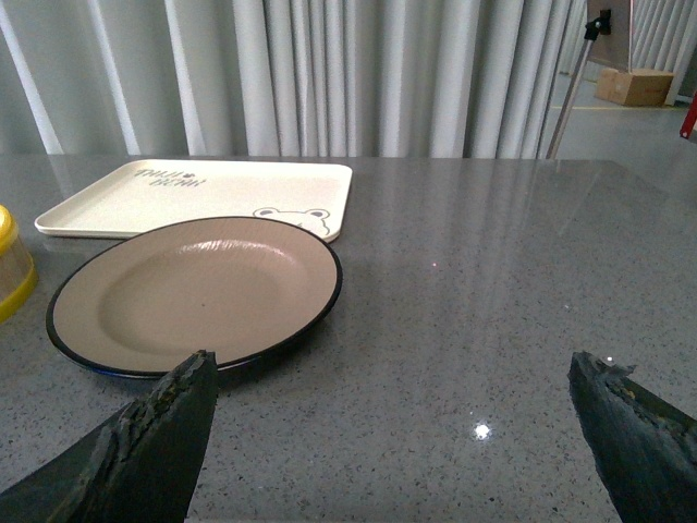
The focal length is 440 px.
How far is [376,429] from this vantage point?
0.277m

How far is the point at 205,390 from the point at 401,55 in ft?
2.369

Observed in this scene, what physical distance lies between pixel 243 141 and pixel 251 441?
0.655 meters

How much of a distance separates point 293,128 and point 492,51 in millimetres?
356

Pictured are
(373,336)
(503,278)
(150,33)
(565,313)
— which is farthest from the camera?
(150,33)

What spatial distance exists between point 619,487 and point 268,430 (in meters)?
0.227

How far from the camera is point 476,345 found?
34.9cm

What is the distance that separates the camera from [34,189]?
0.655 metres

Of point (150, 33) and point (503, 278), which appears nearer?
point (503, 278)

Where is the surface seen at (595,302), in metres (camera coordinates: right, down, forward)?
(0.230, 0.033, 0.402)

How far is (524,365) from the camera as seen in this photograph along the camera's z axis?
0.330 metres

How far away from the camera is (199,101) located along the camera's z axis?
0.744 metres

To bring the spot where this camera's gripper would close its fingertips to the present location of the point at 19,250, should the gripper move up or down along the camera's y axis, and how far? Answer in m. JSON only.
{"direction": "up", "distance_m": 0.038}

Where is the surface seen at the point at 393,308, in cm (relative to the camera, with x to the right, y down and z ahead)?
(4.0, 3.8, 39.3)

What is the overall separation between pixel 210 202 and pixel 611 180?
63.5cm

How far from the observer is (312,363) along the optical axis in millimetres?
331

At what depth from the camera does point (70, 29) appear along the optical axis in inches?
28.62

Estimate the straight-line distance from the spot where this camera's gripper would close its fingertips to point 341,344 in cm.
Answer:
25.2

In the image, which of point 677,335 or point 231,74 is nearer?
point 677,335

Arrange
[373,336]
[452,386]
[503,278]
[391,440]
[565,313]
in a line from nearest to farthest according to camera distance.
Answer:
[391,440]
[452,386]
[373,336]
[565,313]
[503,278]

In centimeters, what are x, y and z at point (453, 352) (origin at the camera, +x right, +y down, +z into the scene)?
(8.3, 6.8, 34.2)

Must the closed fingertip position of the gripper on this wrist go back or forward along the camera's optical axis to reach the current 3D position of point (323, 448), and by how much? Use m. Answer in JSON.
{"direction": "forward", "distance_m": 0.165}

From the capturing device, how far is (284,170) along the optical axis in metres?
0.706

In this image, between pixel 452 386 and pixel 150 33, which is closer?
pixel 452 386

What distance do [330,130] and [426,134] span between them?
0.177 m

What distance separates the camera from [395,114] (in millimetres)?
755

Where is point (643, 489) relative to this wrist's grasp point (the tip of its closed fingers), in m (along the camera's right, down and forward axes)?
(0.046, 0.018, -0.022)
